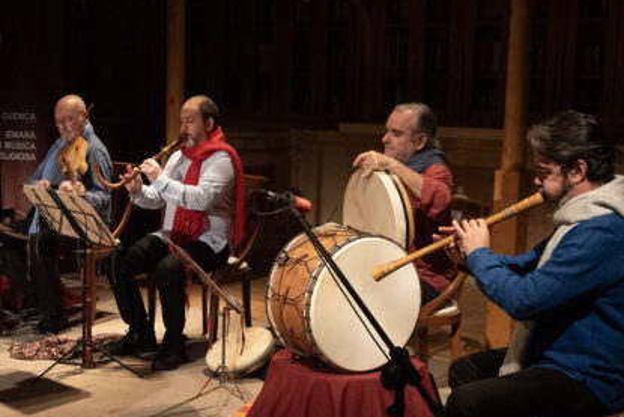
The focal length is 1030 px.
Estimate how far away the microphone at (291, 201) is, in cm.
273.0
